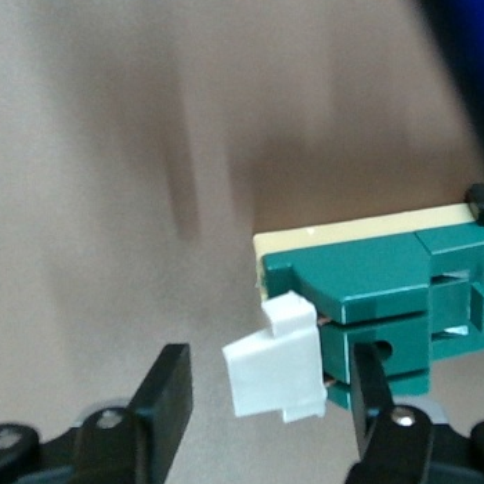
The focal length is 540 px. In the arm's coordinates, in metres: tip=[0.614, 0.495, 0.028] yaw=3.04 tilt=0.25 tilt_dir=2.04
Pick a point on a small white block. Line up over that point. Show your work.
Small white block: pixel (273, 378)
Spot straight below the gripper: (268, 375)
Offset right in the image ≈ 0.000 m
Offset up in the image ≈ 0.010 m
Image right, in the arm's axes = (cos(yaw), sin(yaw)) = (cos(3.04), sin(3.04)) = (-0.995, 0.101)
Image up, in the arm's axes = (-sin(yaw), cos(yaw)) = (-0.101, -0.995)
Move = offset right × image right + offset up × image up = 0.000 × (-0.995, 0.101) + 0.010 × (-0.101, -0.995) = (-0.001, -0.010) m
New position = tip + move = (0.614, 0.495) + (-0.001, -0.010) = (0.613, 0.485) m
Length of the move = √((-0.001)² + (-0.010)²) = 0.010 m
Already lined up (within 0.02 m)? 0.010 < 0.02, so yes
